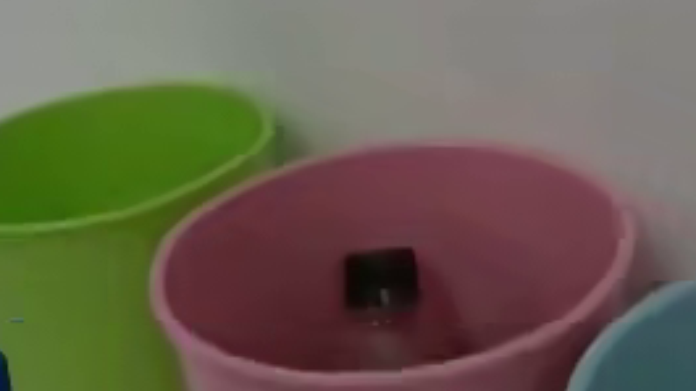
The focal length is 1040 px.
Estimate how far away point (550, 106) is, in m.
0.41
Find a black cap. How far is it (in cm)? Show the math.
Location: (390, 276)
Opposite edges: (345, 278), (418, 278)
Span in pixels = 418 - 345 = 73 px
Physical span ≈ 3.1 cm
Distance = focal length * physical span / span in pixels = 1040 * 3.1 / 73 = 44.2 cm
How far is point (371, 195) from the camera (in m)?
0.43
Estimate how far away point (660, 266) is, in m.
0.40
